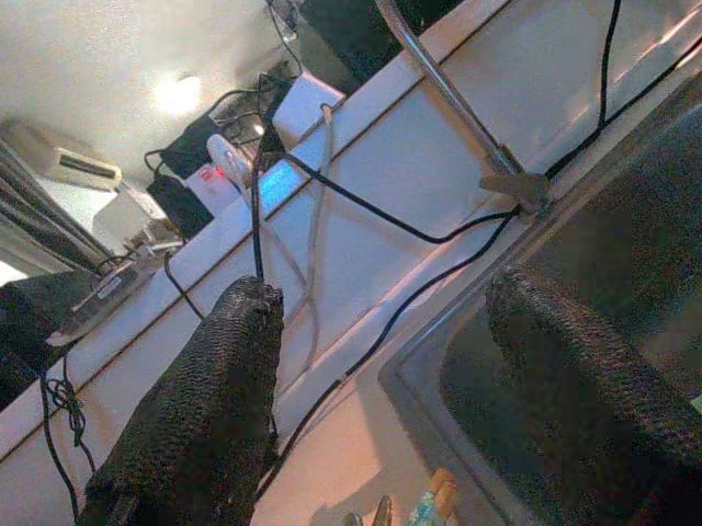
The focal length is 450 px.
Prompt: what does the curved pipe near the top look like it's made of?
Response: it looks like it's made of shiny metal.

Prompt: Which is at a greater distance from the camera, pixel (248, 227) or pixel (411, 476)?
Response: pixel (248, 227)

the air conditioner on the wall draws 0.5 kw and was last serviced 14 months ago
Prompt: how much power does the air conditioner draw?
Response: 0.5 kw

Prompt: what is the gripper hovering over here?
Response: a sink and its counter

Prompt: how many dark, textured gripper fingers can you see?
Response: there are two of them.

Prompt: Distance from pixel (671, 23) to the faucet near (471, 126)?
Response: about 33.2 cm

